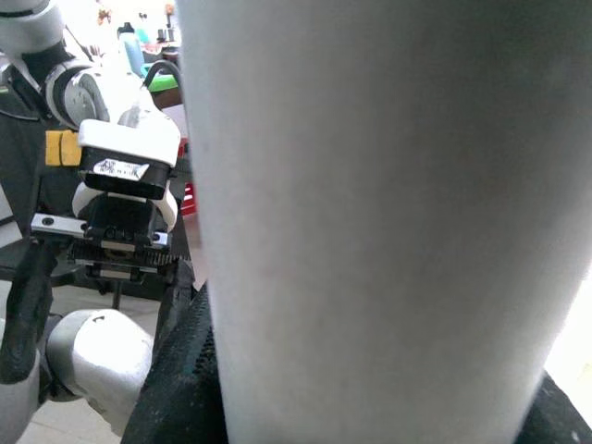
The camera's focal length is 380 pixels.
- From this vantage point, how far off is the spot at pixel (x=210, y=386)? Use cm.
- ~6.5cm
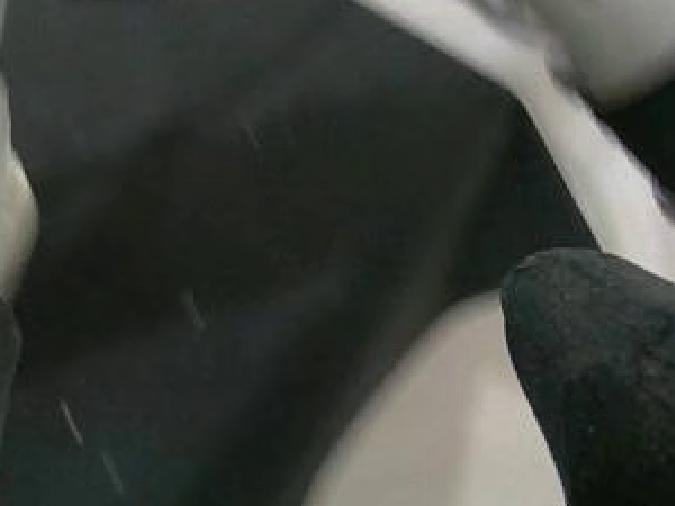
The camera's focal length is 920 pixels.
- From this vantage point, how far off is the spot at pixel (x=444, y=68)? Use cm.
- ~41.7cm
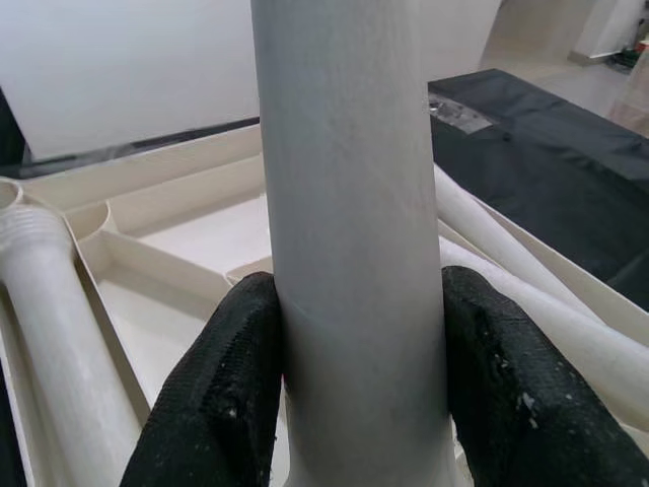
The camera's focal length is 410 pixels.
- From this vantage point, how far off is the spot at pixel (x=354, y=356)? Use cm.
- ~7.4cm
